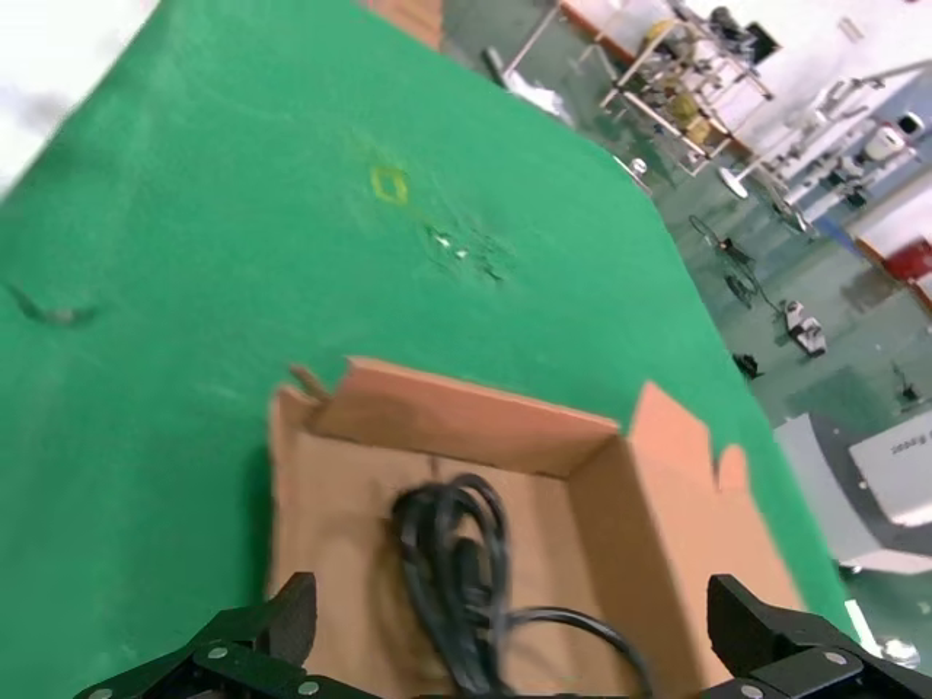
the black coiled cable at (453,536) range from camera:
24.6 centimetres
